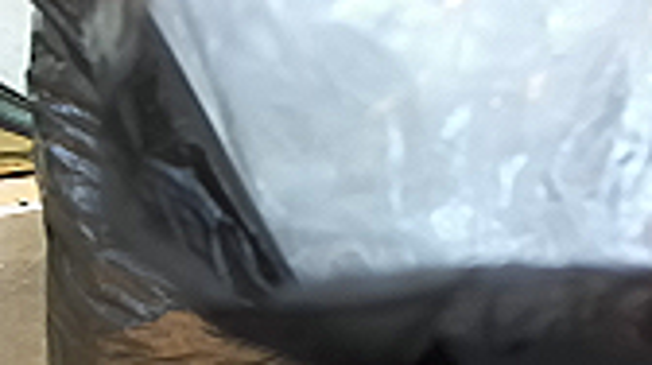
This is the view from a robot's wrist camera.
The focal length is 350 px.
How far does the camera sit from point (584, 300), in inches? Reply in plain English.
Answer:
Roughly 5.6 in.
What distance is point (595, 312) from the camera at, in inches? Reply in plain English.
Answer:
Depth: 5.3 in.
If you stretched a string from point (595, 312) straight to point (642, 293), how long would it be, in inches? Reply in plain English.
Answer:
My estimate is 0.9 in.
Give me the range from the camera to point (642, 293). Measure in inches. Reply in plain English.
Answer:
Estimated at 5.5 in.
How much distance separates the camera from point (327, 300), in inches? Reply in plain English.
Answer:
5.3 in or so.
